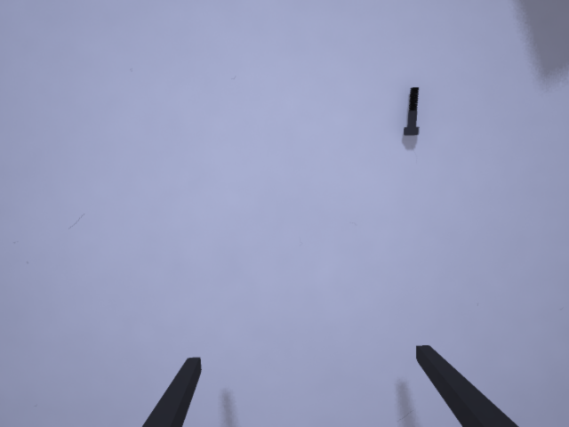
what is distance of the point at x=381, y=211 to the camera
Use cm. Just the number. 15.9
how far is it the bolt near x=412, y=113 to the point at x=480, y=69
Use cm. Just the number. 3.7
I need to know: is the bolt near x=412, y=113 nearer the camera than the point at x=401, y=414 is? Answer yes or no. Yes
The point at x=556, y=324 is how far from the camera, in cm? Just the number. 17.4
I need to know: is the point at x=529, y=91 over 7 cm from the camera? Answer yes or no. Yes
